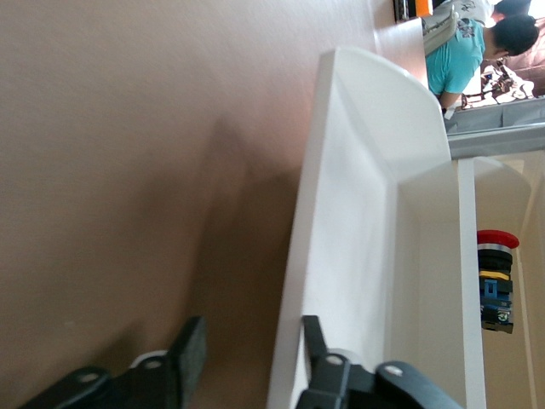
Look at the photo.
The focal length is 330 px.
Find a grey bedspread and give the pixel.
The camera can't see the grey bedspread from here.

Give the pixel coordinates of the red-capped button.
x=496, y=277

